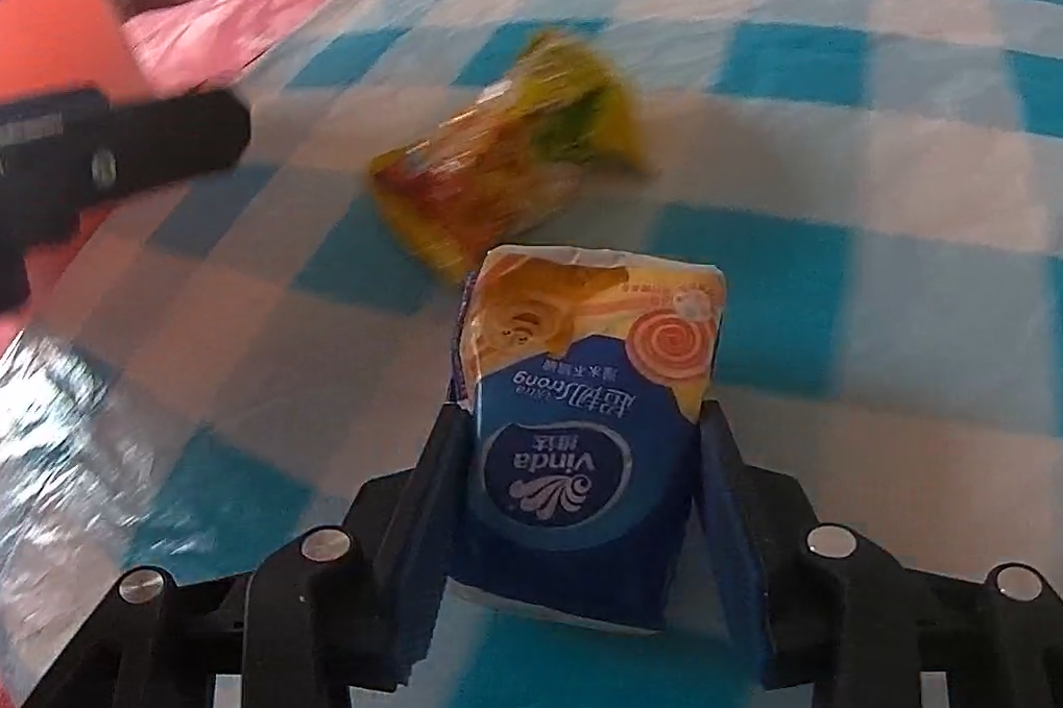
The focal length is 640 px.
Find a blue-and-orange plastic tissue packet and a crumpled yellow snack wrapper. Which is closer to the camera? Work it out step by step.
Blue-and-orange plastic tissue packet: at (583, 406), depth ~ 11.2 cm
Crumpled yellow snack wrapper: at (516, 145), depth ~ 17.8 cm
Compare the depths: 11.2 < 17.8
Closer: blue-and-orange plastic tissue packet
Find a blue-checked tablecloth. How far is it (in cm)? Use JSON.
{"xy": [1054, 196], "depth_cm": 15.8}
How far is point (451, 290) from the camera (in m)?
0.184
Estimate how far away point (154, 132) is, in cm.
9.6
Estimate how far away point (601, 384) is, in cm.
11.4
